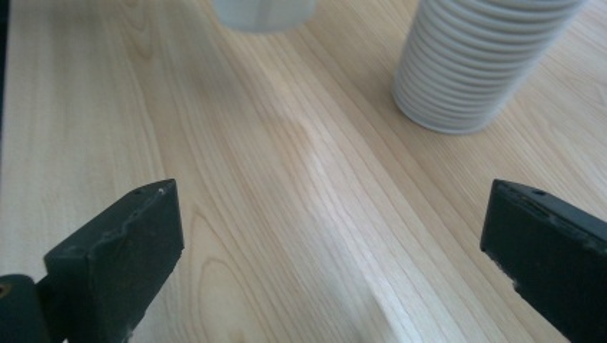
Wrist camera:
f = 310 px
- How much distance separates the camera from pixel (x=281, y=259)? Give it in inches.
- 6.3 inches
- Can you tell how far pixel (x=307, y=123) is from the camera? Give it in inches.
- 8.2 inches
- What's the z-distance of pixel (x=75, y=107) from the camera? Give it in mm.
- 214 millimetres
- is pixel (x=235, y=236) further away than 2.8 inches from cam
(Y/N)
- Y
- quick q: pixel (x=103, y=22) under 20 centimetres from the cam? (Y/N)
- N
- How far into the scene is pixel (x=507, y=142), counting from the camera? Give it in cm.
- 20.1 centimetres
